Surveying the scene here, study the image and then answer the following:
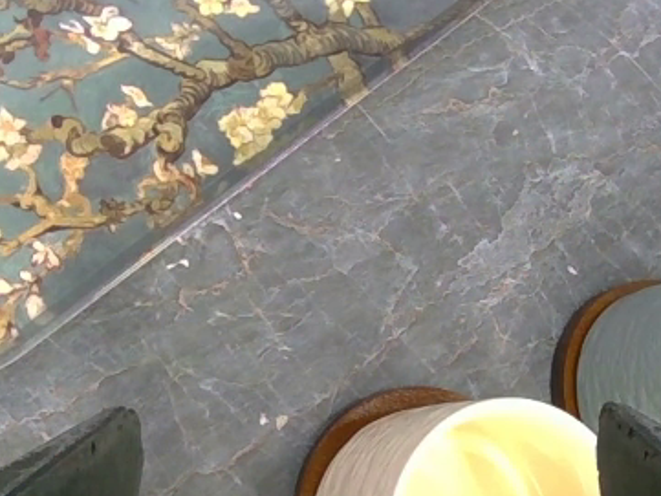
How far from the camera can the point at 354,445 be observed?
12.13 inches

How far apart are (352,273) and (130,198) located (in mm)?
100

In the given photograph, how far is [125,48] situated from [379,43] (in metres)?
0.12

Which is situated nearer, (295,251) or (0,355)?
(0,355)

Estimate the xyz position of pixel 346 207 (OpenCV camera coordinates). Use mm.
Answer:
(8, -18, 366)

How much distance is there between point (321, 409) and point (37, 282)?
0.414ft

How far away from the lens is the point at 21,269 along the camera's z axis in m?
0.32

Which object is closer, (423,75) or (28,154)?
(28,154)

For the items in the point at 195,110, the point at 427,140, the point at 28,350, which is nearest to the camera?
the point at 28,350

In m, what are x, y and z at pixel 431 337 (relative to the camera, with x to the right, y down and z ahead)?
(0.046, 0.041, 0.359)

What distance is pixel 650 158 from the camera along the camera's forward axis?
41.5 centimetres

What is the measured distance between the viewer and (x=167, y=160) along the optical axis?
1.137 feet

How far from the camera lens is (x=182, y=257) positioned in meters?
0.34

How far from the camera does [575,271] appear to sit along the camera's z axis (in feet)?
1.27

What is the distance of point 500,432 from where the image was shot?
305 mm

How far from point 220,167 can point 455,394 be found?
5.66 inches

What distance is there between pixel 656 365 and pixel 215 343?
0.18 meters

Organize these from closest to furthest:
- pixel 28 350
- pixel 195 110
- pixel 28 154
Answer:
pixel 28 350 → pixel 28 154 → pixel 195 110

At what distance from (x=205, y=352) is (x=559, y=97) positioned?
0.22 m

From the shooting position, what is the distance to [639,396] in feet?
1.02

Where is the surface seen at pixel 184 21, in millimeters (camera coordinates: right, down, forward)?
(-64, -99, 363)

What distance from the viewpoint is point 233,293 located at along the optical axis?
1.124 ft
